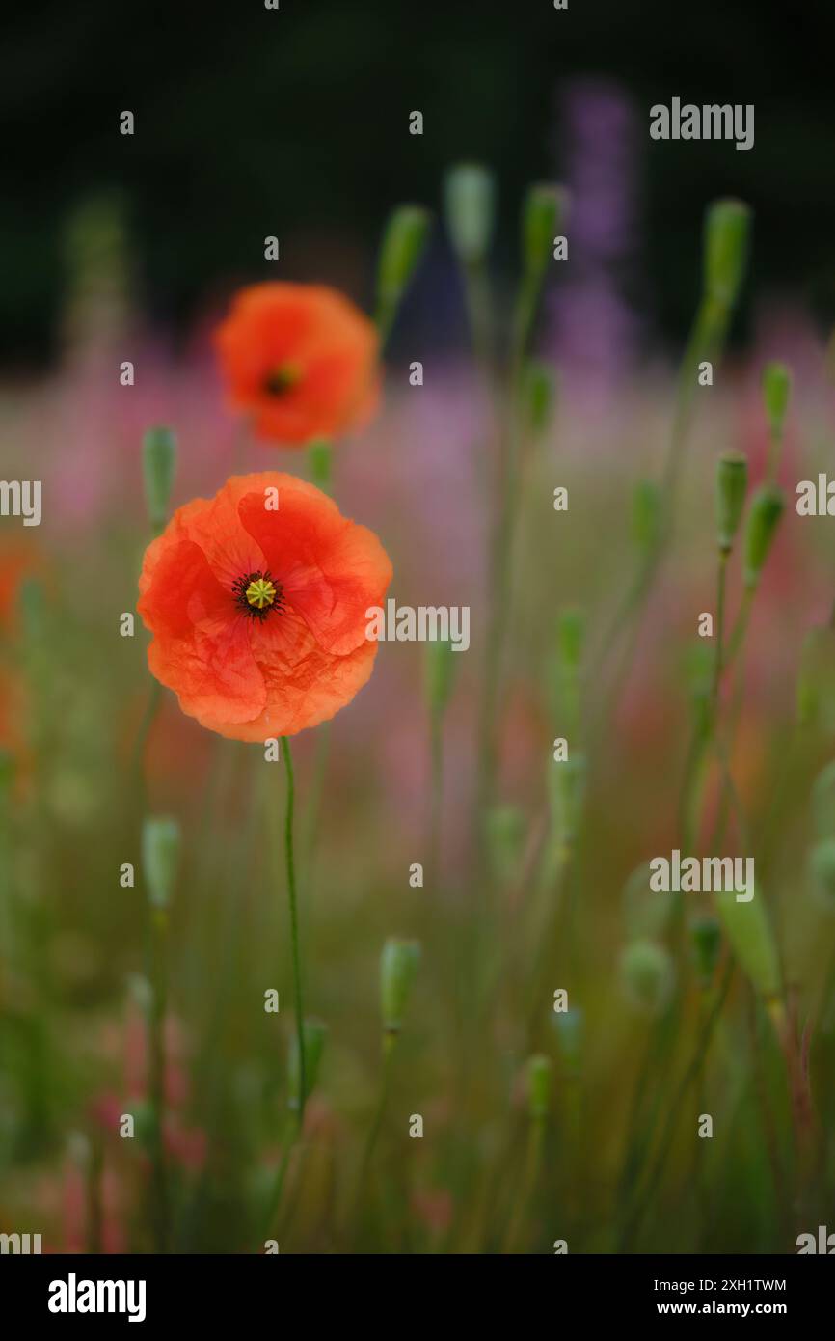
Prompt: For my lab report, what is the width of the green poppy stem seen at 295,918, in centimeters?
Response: Approximately 0.2 cm

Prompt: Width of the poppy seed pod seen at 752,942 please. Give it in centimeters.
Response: Approximately 1.1 cm

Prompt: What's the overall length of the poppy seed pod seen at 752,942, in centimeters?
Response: Approximately 2.9 cm

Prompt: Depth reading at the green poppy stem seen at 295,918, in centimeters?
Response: Approximately 45.9 cm

